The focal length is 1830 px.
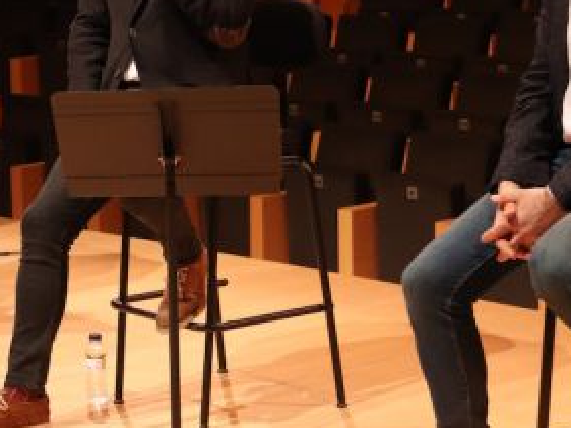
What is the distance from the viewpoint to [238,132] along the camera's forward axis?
2.93 meters

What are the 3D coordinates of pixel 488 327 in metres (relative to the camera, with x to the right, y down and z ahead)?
(0.47, 0.26, 4.30)

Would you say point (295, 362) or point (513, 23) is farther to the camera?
point (513, 23)

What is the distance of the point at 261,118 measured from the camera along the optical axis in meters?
2.91

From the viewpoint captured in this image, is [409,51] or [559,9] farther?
[409,51]

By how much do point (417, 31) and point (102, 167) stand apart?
3095mm

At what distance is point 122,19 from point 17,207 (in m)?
2.41

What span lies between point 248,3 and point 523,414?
3.18 feet

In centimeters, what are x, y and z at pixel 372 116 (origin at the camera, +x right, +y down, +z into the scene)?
(26, -29, 550)

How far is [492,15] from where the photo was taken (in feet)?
19.5

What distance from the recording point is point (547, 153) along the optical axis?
2788 millimetres

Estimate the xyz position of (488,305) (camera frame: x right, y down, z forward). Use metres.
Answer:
(0.49, 0.22, 4.53)

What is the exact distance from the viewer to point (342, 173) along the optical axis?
5129 millimetres

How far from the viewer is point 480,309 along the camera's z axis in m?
4.48

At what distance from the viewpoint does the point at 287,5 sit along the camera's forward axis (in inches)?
146

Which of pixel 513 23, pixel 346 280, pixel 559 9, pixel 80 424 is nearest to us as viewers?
pixel 559 9

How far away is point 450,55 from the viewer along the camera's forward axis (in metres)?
5.76

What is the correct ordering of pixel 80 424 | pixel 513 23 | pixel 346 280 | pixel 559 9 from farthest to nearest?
pixel 513 23, pixel 346 280, pixel 80 424, pixel 559 9

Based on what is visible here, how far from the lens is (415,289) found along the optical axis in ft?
9.02

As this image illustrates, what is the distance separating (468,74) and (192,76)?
85.8 inches

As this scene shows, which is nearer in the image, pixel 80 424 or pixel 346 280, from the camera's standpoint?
pixel 80 424

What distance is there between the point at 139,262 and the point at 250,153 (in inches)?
83.9

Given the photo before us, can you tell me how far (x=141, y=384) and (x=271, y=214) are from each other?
4.79ft
